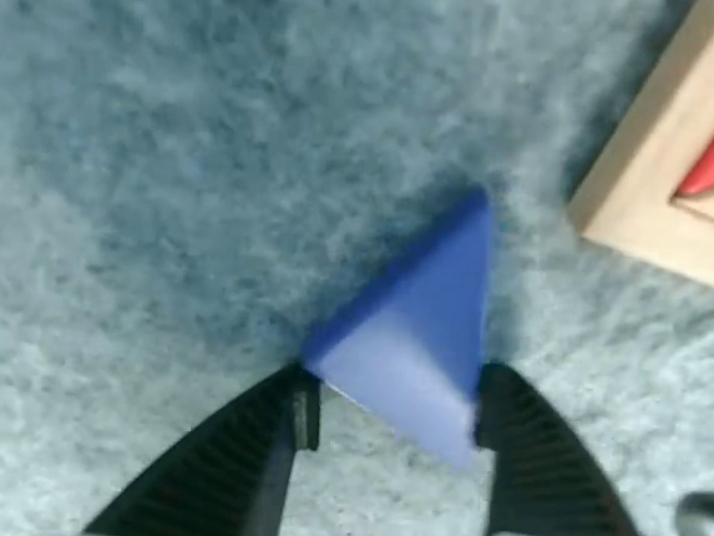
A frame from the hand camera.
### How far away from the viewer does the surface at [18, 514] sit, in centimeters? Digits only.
13.4

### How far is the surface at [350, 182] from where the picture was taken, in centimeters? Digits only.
9.5

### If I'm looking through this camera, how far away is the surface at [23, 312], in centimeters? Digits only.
10.6

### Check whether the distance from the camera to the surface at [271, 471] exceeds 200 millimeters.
no

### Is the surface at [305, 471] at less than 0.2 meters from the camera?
yes

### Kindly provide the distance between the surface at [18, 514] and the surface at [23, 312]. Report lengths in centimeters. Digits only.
6.1

